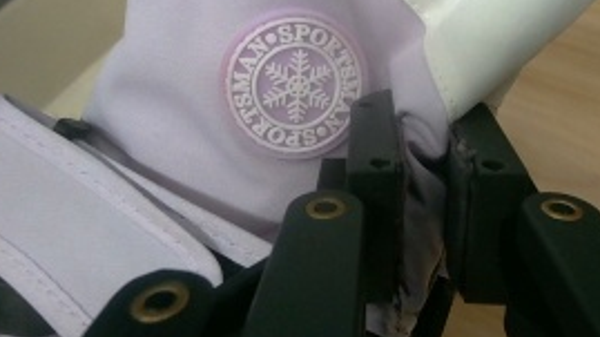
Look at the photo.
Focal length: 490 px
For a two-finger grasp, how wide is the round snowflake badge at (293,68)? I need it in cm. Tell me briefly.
The estimated width of the round snowflake badge at (293,68) is 2.7 cm.
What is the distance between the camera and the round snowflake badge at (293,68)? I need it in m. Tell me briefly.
The round snowflake badge at (293,68) is at a depth of 0.095 m.
